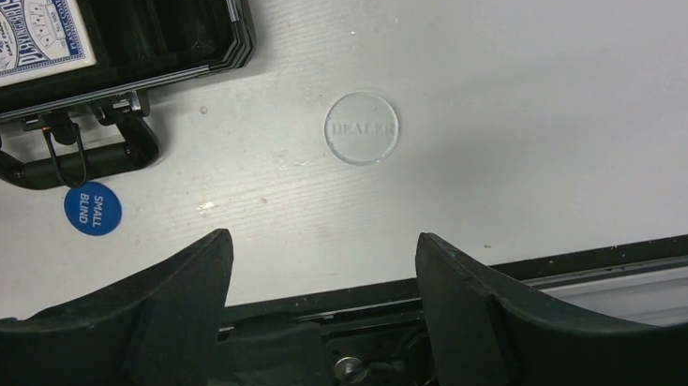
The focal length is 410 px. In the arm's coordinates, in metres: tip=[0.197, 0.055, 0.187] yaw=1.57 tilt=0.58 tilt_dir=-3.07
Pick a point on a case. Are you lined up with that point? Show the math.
Case: at (166, 15)
Going straight down, the gripper lands at: (336, 143)
Error right in the image: about -0.119 m
Error up in the image: about 0.094 m
Image right, in the arm's axes = (cos(yaw), sin(yaw)) = (cos(1.57), sin(1.57)) = (0.001, 1.000)
Image up, in the arm's axes = (-sin(yaw), cos(yaw)) = (-1.000, 0.001)
Move = error right * image right + error up * image up = -0.119 * (0.001, 1.000) + 0.094 * (-1.000, 0.001) = (-0.094, -0.119) m
Target = tip + move = (0.197, 0.055) + (-0.094, -0.119) = (0.103, -0.064) m
Length of the move = sqrt((-0.094)^2 + (-0.119)^2) = 0.152 m
Lined up (within 0.02 m)? 0.152 >= 0.02, so no
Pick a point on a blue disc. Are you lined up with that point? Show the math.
Blue disc: at (92, 206)
Going straight down, the gripper lands at: (336, 143)
Error right in the image: about -0.212 m
Error up in the image: about -0.058 m
Image right, in the arm's axes = (cos(yaw), sin(yaw)) = (cos(1.57), sin(1.57)) = (0.001, 1.000)
Image up, in the arm's axes = (-sin(yaw), cos(yaw)) = (-1.000, 0.001)
Move = error right * image right + error up * image up = -0.212 * (0.001, 1.000) + (-0.058) * (-1.000, 0.001) = (0.058, -0.212) m
Target = tip + move = (0.197, 0.055) + (0.058, -0.212) = (0.255, -0.157) m
Length of the move = sqrt(0.058^2 + (-0.212)^2) = 0.220 m
Lined up (within 0.02 m)? 0.220 >= 0.02, so no
